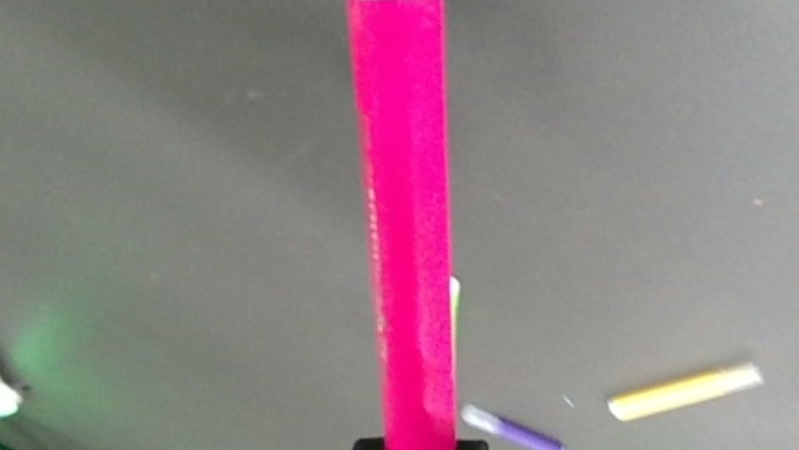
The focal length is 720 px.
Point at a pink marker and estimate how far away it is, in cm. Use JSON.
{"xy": [394, 0], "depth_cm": 10.6}
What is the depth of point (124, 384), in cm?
60.6
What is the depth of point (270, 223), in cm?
46.3
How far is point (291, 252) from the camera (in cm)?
48.6
